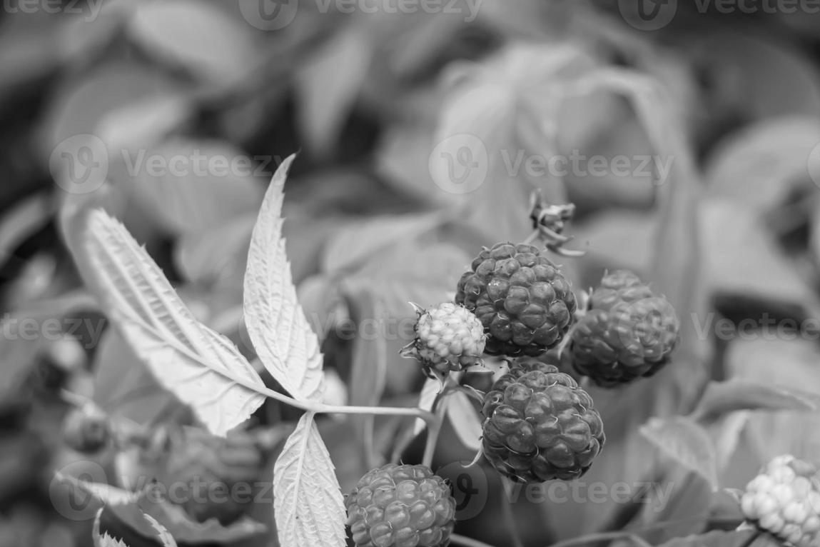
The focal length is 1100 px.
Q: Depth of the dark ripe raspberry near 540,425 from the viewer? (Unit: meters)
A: 0.149m.
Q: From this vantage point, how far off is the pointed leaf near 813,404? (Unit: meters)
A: 0.176m.
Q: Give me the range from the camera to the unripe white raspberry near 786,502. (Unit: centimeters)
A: 16.1cm.
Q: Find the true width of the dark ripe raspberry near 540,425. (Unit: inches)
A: 0.7in.
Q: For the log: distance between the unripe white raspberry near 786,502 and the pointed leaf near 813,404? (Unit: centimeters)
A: 2.2cm.
